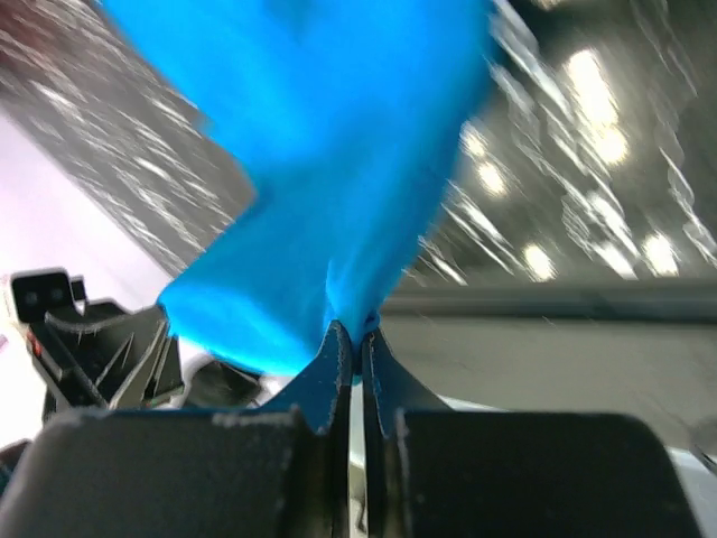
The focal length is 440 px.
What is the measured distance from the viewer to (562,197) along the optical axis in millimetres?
206

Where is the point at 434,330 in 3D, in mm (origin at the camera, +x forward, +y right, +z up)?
(363, 59, -46)

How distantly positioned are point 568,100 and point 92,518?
19.5 centimetres

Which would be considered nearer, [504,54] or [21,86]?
[504,54]

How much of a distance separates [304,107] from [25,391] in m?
0.727

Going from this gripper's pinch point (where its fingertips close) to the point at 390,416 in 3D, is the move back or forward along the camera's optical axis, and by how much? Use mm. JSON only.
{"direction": "back", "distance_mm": 77}

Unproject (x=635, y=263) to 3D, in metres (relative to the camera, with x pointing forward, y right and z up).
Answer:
(0.208, 0.130, 0.005)

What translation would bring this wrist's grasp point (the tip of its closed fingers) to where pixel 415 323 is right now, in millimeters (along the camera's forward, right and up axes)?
(226, 46, -23)

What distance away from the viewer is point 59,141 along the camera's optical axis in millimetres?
606

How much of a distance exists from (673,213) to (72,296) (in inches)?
16.70

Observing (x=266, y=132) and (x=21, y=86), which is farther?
(x=21, y=86)

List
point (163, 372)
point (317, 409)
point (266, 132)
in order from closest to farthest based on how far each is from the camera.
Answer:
point (317, 409), point (266, 132), point (163, 372)

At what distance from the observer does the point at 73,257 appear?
2.395ft

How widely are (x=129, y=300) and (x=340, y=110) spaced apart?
70.0cm

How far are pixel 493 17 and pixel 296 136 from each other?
130mm

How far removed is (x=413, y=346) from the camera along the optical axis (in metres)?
0.407

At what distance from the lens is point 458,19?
17.0cm

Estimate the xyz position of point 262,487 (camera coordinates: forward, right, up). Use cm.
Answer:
(3.1, -0.7, -1.5)

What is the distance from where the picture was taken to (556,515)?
0.096 feet

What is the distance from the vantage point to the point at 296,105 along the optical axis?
24.8cm

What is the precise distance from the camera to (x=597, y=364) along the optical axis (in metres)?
0.272

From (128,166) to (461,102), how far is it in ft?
1.509

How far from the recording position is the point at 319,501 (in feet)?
0.171

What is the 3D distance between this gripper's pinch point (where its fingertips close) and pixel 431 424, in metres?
0.116

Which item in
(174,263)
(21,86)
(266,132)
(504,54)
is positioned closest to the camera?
(504,54)

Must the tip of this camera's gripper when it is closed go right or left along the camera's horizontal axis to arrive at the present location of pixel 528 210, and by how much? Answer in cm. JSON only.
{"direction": "right", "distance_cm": 8.6}

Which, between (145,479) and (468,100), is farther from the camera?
(468,100)
